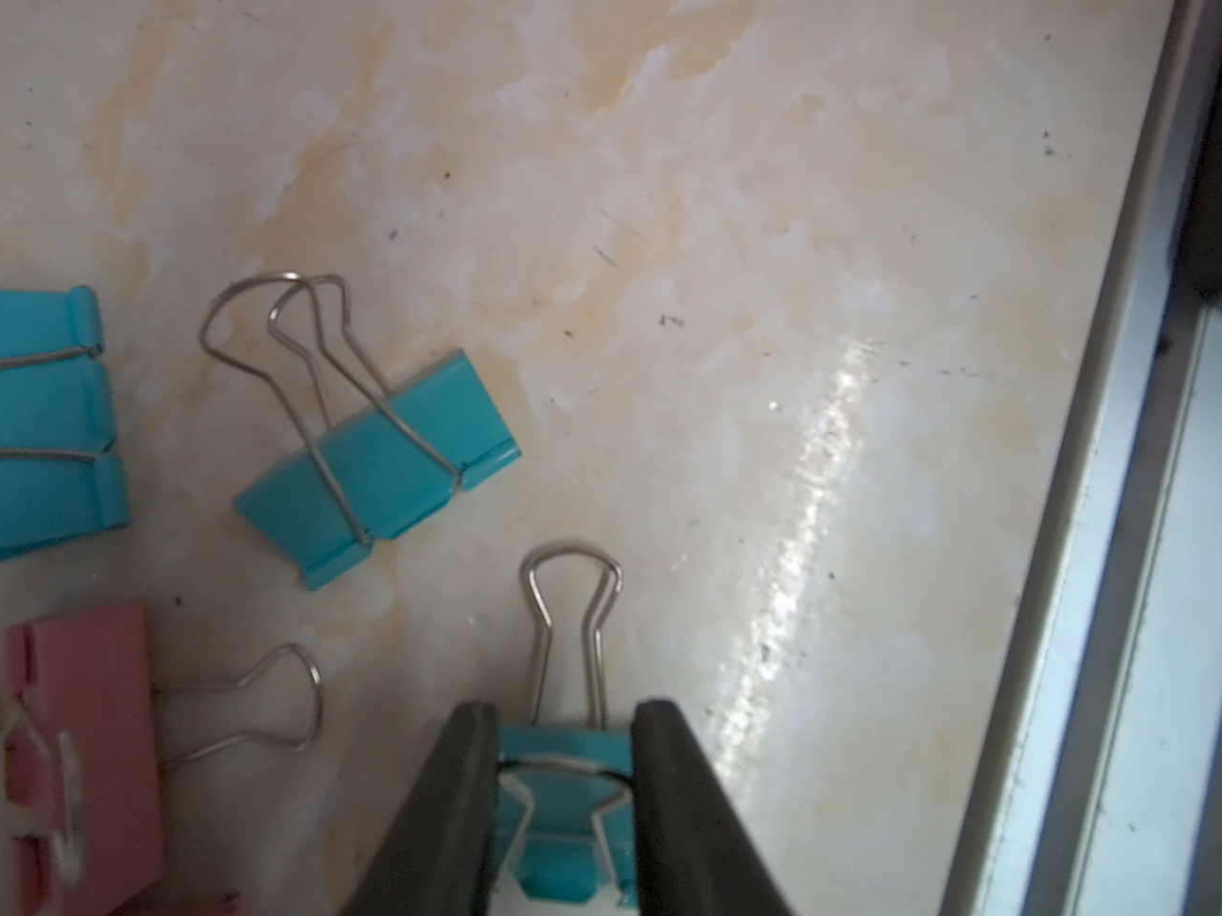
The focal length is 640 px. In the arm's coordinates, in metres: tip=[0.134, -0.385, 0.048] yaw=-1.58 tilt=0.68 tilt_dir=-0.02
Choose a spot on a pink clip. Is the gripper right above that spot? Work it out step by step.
Pink clip: pixel (78, 664)
Where the gripper would land: (556, 679)
Error right in the image ≈ -0.090 m
Error up in the image ≈ 0.005 m
Image right, in the arm's axes = (cos(yaw), sin(yaw)) = (cos(-1.58), sin(-1.58)) = (-0.009, -1.000)
Image up, in the arm's axes = (-sin(yaw), cos(yaw)) = (1.000, -0.009)
Move = error right × image right + error up × image up = -0.090 × (-0.009, -1.000) + 0.005 × (1.000, -0.009) = (0.006, 0.090) m
New position = tip + move = (0.134, -0.385) + (0.006, 0.090) = (0.140, -0.295) m
Distance to move = √(0.006² + 0.090²) = 0.090 m
Lined up (within 0.02 m)? 0.090 ≥ 0.02, so no
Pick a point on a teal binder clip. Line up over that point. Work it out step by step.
Teal binder clip: pixel (368, 478)
Where the gripper would land: (556, 679)
Error right in the image ≈ -0.037 m
Error up in the image ≈ 0.038 m
Image right, in the arm's axes = (cos(yaw), sin(yaw)) = (cos(-1.58), sin(-1.58)) = (-0.009, -1.000)
Image up, in the arm's axes = (-sin(yaw), cos(yaw)) = (1.000, -0.009)
Move = error right × image right + error up × image up = -0.037 × (-0.009, -1.000) + 0.038 × (1.000, -0.009) = (0.038, 0.037) m
New position = tip + move = (0.134, -0.385) + (0.038, 0.037) = (0.172, -0.348) m
Distance to move = √(0.038² + 0.037²) = 0.053 m
Lined up to begin with (within 0.02 m)? 0.053 ≥ 0.02, so no
